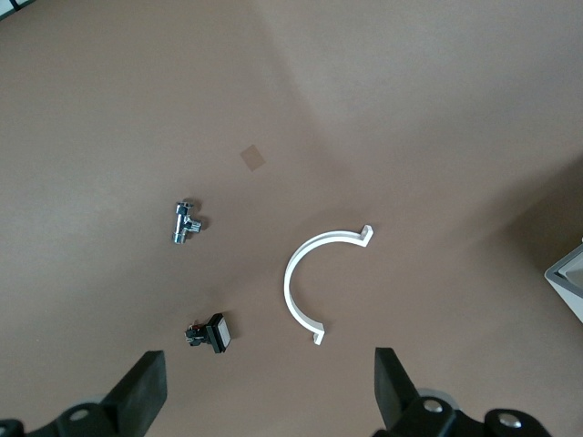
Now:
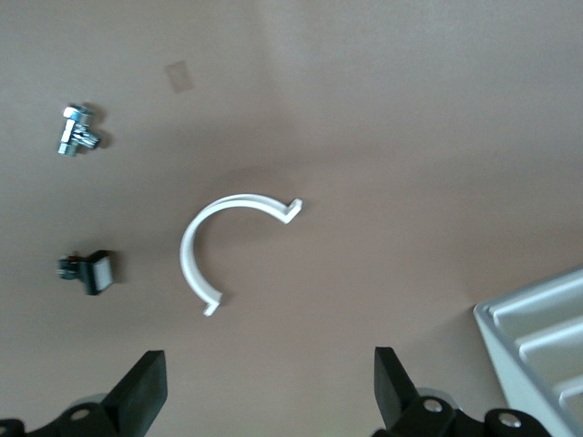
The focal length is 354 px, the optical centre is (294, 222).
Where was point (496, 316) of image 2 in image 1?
[567, 274]
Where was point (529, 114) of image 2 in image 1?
[534, 102]
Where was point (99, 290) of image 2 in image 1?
[225, 347]
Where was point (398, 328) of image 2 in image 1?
[483, 311]
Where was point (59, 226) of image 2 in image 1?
[180, 302]
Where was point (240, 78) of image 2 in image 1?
[298, 145]
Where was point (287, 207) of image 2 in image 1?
[360, 234]
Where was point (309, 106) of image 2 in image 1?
[356, 149]
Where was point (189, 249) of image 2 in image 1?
[289, 293]
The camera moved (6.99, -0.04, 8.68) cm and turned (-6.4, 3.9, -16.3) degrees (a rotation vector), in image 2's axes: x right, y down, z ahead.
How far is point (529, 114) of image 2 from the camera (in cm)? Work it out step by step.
In image 1: (534, 102)
Lens distortion: small
With the camera's turn undone = (534, 102) rotated by (6.4, -3.9, 16.3) degrees = (536, 133)
Shift in y = 133 - 114 = 19 px
Pixels from centre = 133 - 222 = -89 px
Depth = (focal length * move down - pixels from centre * move ahead) / shift = (354 * (-0.04) - (-89) * 8.68) / 19 = (-14.16 - (-772.52)) / 19 = 758.36 / 19 = 39.9 cm
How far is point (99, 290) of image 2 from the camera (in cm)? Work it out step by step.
In image 1: (225, 347)
Lens distortion: small
With the camera's turn undone = (225, 347) rotated by (6.4, -3.9, 16.3) degrees = (176, 279)
Shift in x = 176 - 99 = 77 px
Pixels from centre = 176 - 294 = -118 px
Depth = (focal length * move right - pixels from centre * move ahead) / shift = (354 * 6.99 - (-118) * 8.68) / 77 = (2474.46 - (-1024.24)) / 77 = 3498.7 / 77 = 45.4 cm
